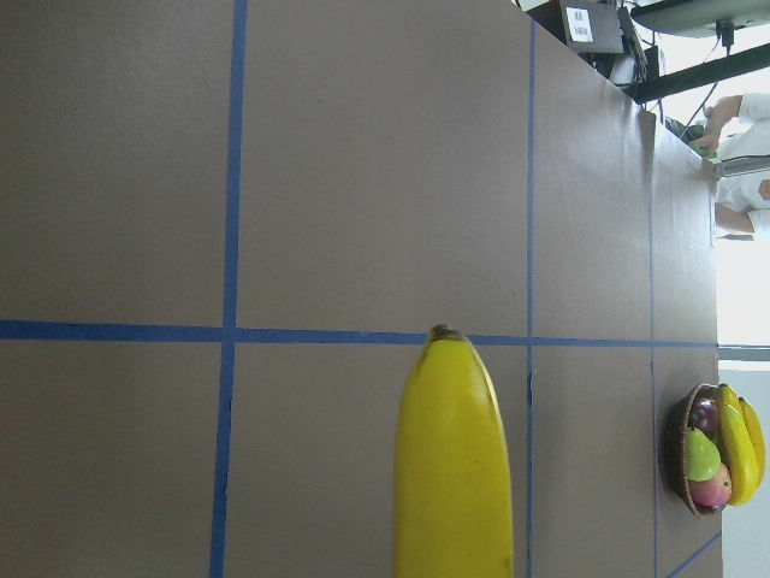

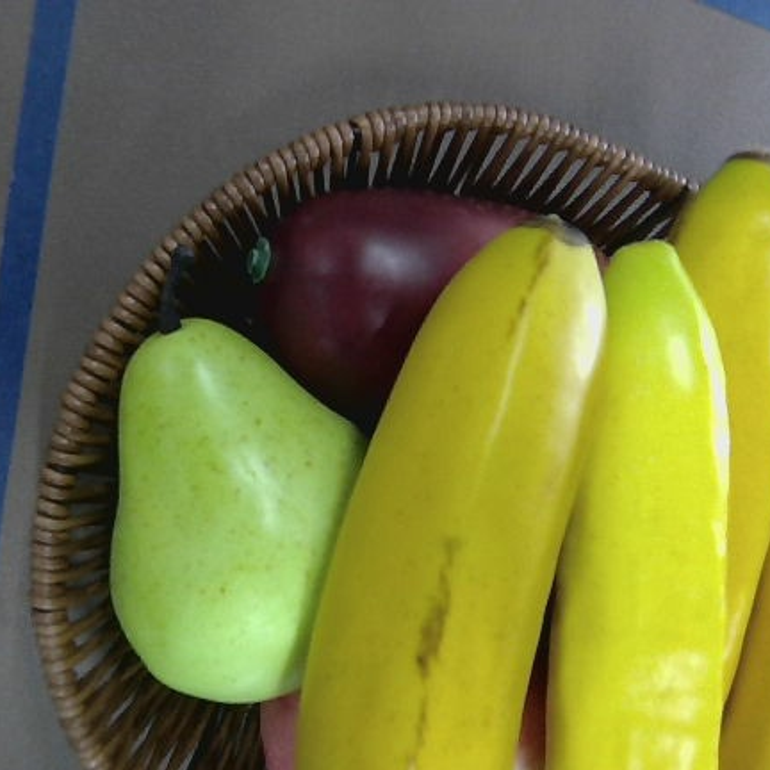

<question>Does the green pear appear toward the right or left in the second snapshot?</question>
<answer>left</answer>
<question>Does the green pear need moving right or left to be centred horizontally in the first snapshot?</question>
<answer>left</answer>
